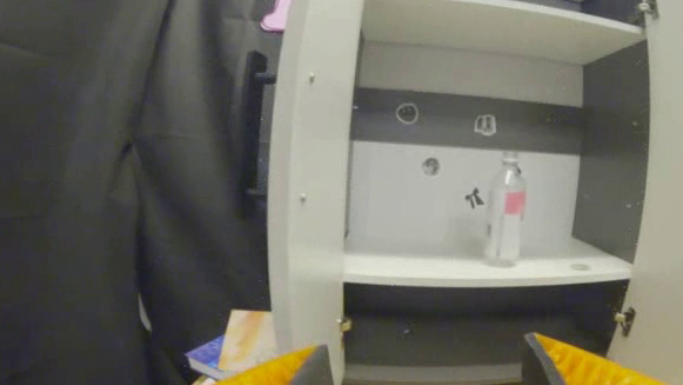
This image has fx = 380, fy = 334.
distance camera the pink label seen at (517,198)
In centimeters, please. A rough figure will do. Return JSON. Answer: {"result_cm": 54}
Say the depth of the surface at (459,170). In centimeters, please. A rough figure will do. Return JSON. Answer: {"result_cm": 75}
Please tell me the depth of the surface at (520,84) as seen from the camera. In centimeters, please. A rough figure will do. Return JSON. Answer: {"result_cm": 72}
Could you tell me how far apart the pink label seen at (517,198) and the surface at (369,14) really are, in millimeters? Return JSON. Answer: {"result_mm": 431}
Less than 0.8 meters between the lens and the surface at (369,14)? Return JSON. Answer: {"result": true}
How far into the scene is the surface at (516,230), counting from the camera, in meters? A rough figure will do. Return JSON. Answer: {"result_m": 0.55}
